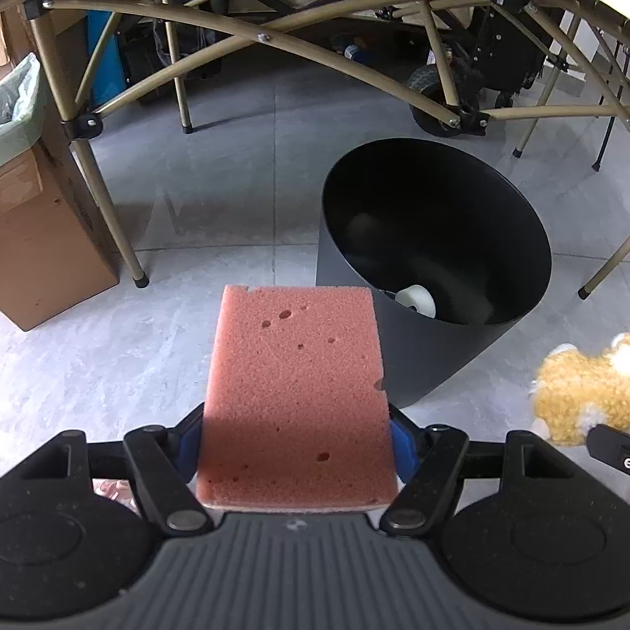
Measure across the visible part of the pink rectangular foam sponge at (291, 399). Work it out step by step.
Physical span: about 6.4 cm
Edge pixels: (205, 398), (388, 401)
Apparent span = sqrt((388 - 205)^2 + (401 - 398)^2) = 183 px
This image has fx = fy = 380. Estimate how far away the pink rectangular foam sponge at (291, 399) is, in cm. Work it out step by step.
Distance from the camera = focal length * physical span / apparent span = 380 * 6.4 / 183 = 13.3 cm
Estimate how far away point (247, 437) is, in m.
0.12
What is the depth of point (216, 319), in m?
0.55
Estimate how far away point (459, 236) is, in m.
0.42
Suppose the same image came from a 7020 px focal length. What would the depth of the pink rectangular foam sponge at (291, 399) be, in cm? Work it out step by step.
Distance from the camera = focal length * physical span / apparent span = 7020 * 6.4 / 183 = 245.5 cm
